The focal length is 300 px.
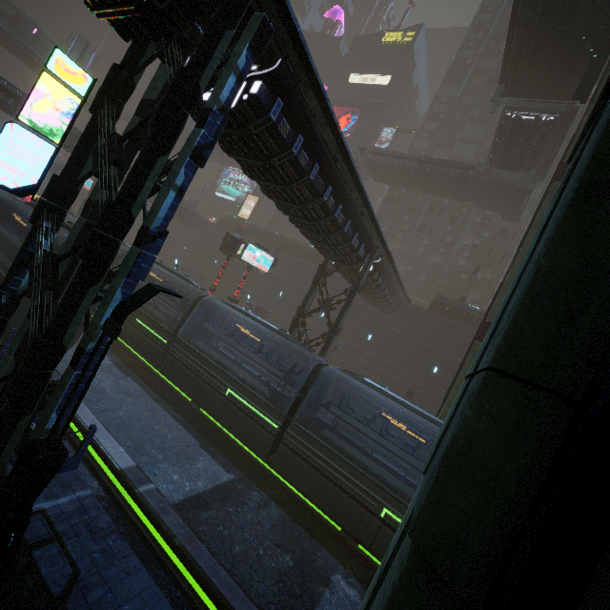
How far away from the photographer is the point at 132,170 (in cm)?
607

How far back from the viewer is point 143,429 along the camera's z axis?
513 inches

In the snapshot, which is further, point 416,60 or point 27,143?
point 416,60

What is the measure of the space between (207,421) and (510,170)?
1220 inches

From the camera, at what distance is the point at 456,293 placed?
121ft

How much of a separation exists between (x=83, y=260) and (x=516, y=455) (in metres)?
7.24

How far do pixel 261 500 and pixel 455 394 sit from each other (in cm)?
1014

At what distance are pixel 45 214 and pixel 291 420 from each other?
10.8m

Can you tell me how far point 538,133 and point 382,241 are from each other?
19210mm

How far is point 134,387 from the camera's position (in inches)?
634

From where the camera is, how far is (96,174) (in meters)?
6.68

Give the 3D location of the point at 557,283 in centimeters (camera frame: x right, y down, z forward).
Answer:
(116, -10, 140)

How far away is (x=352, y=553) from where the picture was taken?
39.2 ft

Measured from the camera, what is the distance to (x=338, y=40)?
5625 cm

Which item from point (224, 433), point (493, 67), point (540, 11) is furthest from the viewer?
point (493, 67)

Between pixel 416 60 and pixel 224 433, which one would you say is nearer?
pixel 224 433

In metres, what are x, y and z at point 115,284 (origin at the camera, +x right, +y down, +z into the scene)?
(-4.17, -0.45, 6.71)

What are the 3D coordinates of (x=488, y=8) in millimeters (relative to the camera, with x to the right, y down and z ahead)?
(26713, -43227, 44406)

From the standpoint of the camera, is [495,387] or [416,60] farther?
[416,60]

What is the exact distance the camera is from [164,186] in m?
6.82

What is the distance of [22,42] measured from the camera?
3941 centimetres

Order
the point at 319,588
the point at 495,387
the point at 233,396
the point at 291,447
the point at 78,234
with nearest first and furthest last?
the point at 495,387 → the point at 78,234 → the point at 319,588 → the point at 291,447 → the point at 233,396

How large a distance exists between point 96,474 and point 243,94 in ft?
39.0
